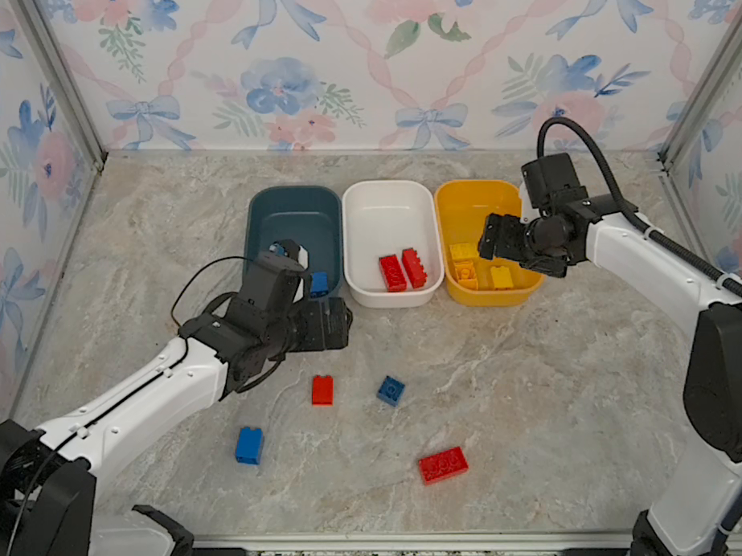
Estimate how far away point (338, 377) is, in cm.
93.0
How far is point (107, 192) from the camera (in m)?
1.172
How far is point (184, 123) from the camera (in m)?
1.215
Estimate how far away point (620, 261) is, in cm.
63.4
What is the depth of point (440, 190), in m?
1.090
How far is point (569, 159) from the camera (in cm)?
76.8
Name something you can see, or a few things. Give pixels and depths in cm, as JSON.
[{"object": "dark blue square lego", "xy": [391, 389], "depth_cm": 89.9}, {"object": "blue lego brick", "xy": [249, 440], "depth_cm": 85.3}, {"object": "red lego brick", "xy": [418, 275], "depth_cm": 102.4}, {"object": "yellow round lego piece", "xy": [464, 270], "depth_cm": 100.6}, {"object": "small red lego brick", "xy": [323, 386], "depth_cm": 91.5}, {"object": "red lego brick", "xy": [437, 468], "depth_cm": 83.2}]
